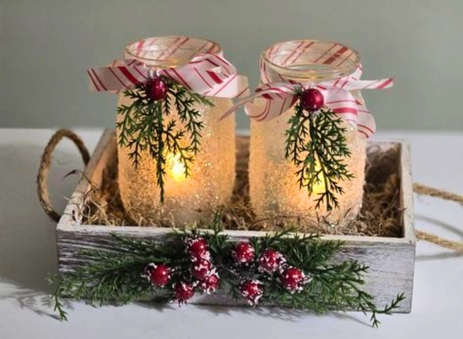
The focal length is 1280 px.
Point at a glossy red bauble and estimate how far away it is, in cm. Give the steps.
Location: (293, 280)
Edge pixels: (281, 273), (304, 285)
Apparent size = sqrt((304 - 281)**2 + (285 - 273)**2) = 26 px
True size ~ 1.6 cm
Depth = focal length * true size / apparent size = 1280 * 1.6 / 26 = 78.8 cm
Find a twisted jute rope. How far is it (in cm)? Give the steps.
Location: (47, 167)
Edge pixels: (42, 208), (69, 130)
Apparent size = sqrt((69 - 42)**2 + (208 - 130)**2) = 83 px
True size ~ 5.9 cm
Depth = focal length * true size / apparent size = 1280 * 5.9 / 83 = 91.0 cm
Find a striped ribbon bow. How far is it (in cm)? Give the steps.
Location: (329, 93)
Edge pixels: (222, 116), (391, 86)
Apparent size = sqrt((391 - 222)**2 + (116 - 86)**2) = 172 px
True size ~ 10.9 cm
Depth = focal length * true size / apparent size = 1280 * 10.9 / 172 = 81.1 cm
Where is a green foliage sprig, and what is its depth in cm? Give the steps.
Location: (171, 252)
Edge pixels: (55, 277), (403, 296)
Apparent size = sqrt((403 - 55)**2 + (296 - 277)**2) = 349 px
True size ~ 22.2 cm
Depth = focal length * true size / apparent size = 1280 * 22.2 / 349 = 81.4 cm
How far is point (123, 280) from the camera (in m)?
0.824
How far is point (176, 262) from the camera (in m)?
0.815
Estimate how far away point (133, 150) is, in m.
0.855
